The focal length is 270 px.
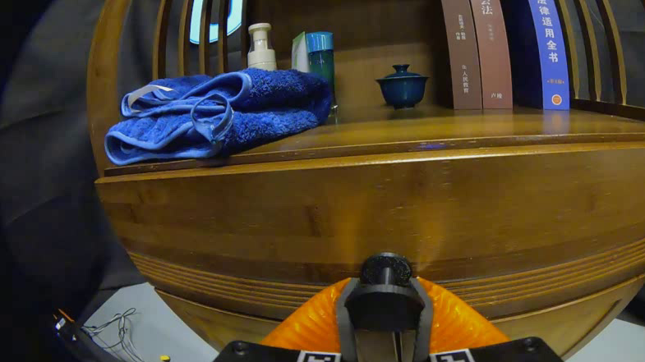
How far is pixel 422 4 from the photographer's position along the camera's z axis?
1.146ft

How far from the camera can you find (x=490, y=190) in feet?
0.340

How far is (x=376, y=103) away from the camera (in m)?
0.438

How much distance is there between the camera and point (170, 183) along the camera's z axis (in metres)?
0.152

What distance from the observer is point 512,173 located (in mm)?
98

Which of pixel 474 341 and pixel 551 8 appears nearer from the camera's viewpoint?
pixel 474 341

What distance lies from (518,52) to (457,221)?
12.84 inches

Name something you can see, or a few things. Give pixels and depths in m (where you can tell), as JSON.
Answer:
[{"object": "folded blue towel", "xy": [215, 112], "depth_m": 0.158}, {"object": "small round drawer knob", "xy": [385, 269]}, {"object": "wooden cabinet", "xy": [396, 212], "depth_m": 0.120}, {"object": "pale floor", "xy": [137, 331]}]

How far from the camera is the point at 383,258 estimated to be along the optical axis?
0.128 meters

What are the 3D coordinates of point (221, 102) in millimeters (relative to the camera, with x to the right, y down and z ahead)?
(-68, -56, 159)

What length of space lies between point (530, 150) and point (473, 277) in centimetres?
8.3

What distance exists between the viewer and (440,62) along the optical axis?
380 millimetres

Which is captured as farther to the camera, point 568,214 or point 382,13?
point 382,13

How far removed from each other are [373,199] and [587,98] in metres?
0.332

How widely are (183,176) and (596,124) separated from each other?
0.279 metres

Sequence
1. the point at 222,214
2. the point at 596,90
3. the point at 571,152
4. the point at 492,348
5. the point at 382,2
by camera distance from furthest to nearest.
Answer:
the point at 382,2 > the point at 596,90 > the point at 222,214 > the point at 571,152 > the point at 492,348

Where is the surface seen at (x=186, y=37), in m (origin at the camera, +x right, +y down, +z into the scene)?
(-0.207, -0.218, 0.286)

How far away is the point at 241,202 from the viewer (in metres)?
0.140
